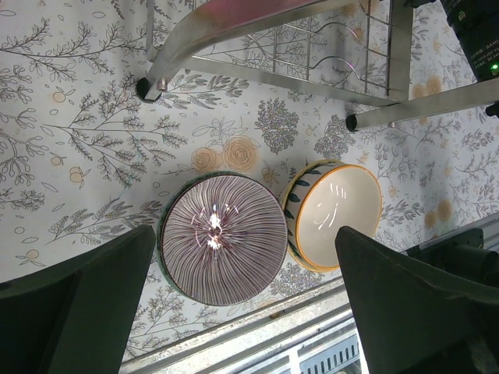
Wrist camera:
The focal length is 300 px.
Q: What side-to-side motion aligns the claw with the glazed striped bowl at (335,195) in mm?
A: Right: 99 mm.
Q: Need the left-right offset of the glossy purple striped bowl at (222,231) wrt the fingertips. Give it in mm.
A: Left: 25 mm.
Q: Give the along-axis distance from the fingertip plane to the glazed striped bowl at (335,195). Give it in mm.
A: Approx. 132 mm.
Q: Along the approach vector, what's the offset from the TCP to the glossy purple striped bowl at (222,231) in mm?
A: Approx. 81 mm.
